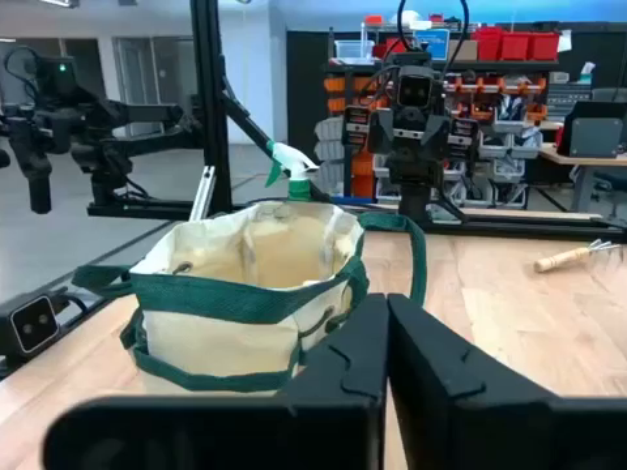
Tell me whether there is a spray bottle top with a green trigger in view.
Yes, there is.
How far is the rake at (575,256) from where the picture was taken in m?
0.6
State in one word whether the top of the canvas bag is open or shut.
Open
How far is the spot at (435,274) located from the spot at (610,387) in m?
0.3
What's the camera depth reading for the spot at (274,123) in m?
5.3
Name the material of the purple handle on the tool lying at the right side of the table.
The handle isn't purple; it is a light tan colour and looks like wood.
